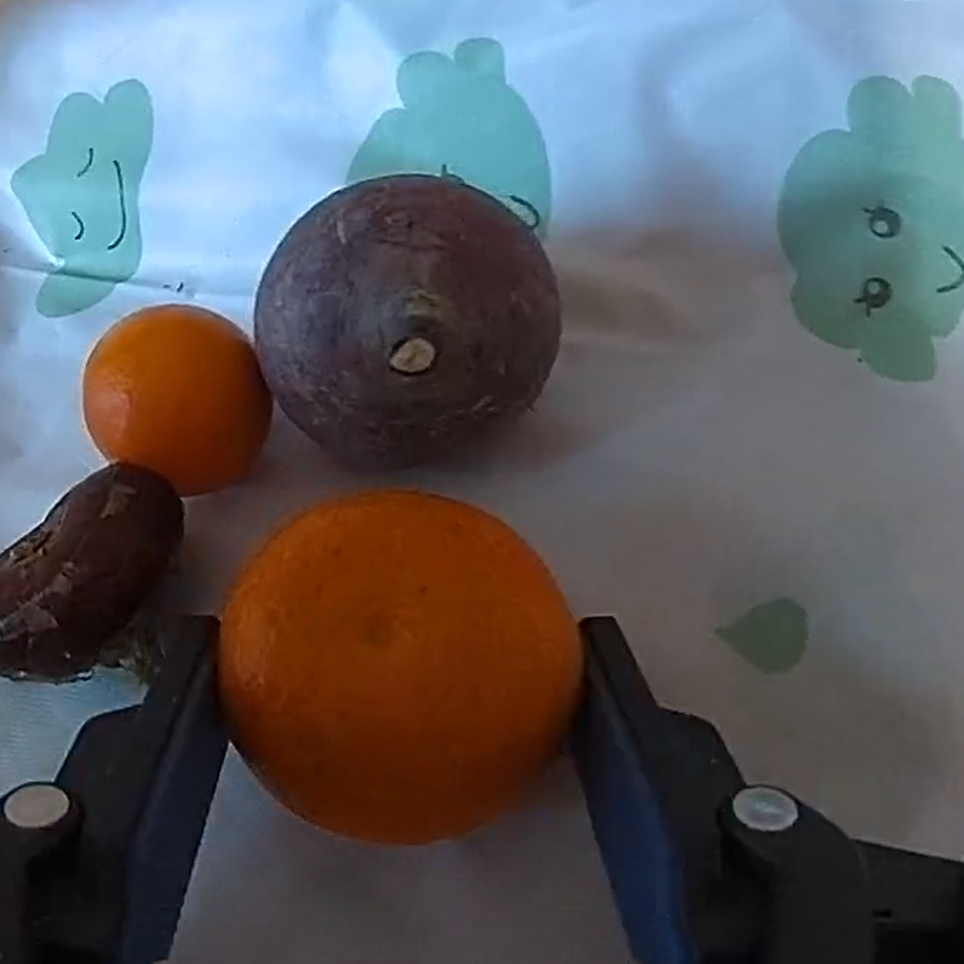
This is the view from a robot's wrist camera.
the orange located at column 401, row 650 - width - 42 millimetres
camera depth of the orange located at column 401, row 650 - 93 millimetres
